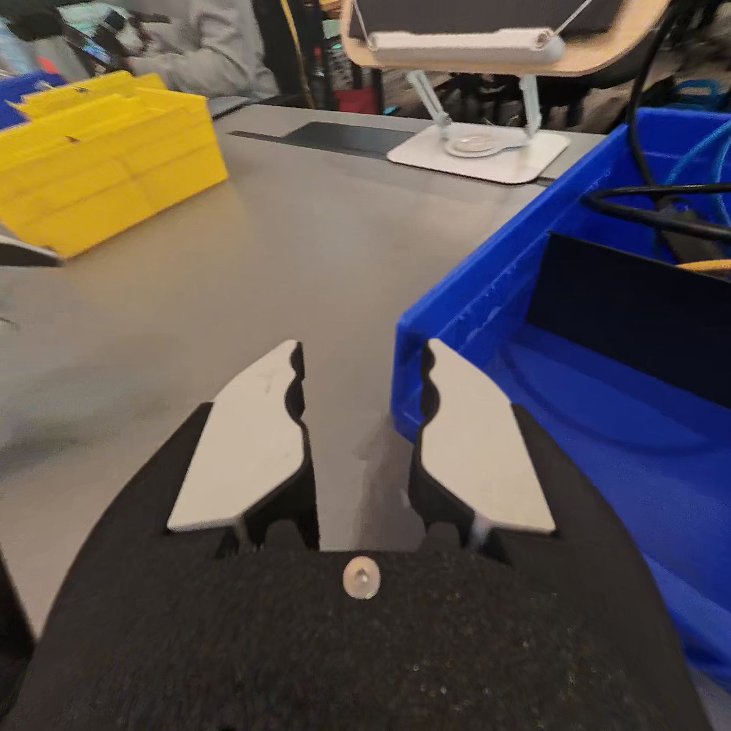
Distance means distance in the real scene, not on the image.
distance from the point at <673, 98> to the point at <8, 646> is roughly 262.2 cm
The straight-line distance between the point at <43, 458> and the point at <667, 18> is 62.3 cm.
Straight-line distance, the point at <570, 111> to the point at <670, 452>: 171.7 cm.
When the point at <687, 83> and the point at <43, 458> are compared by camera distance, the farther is the point at <687, 83>.
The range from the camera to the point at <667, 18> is 26.5 cm.
